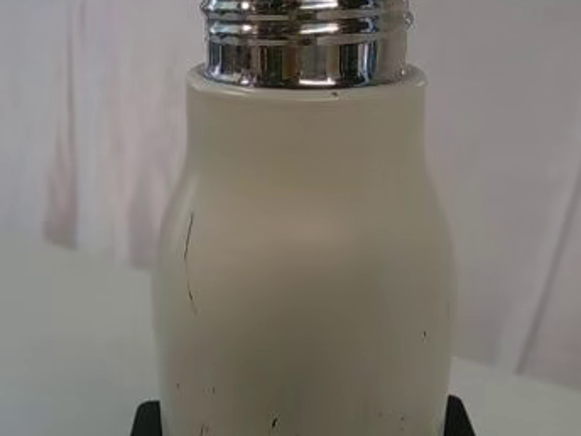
The camera is separated from point (201, 364) by 12.9 centimetres.
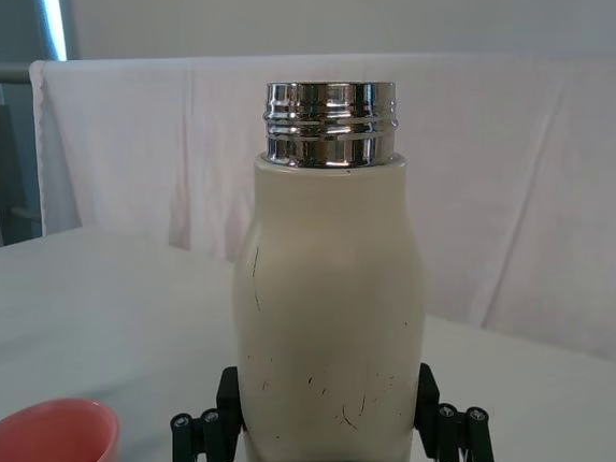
The camera is separated from point (573, 210) by 46.4 centimetres.
